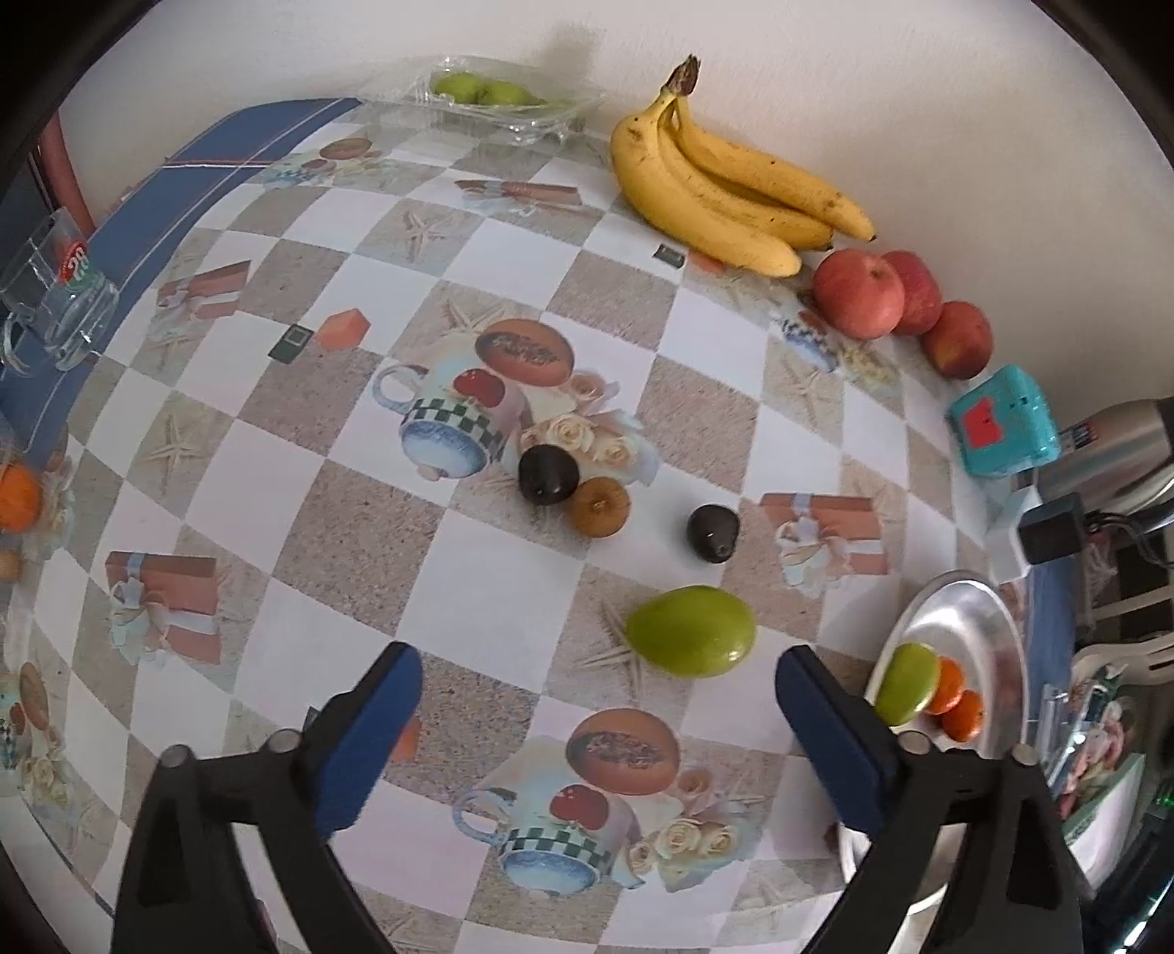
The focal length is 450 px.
| the green fruit width estimate | 2.1 inches. |
| the green fruit depth estimate | 6.7 inches. |
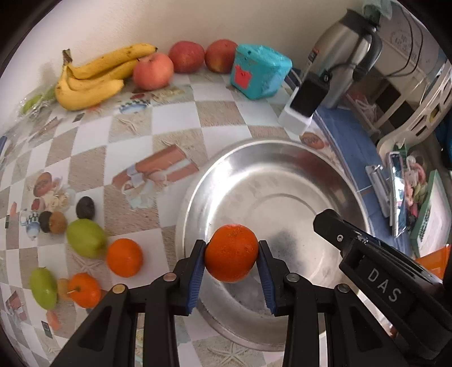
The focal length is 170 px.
| the orange width estimate | 1.3 inches. |
| the steel bowl depth estimate | 8.3 inches. |
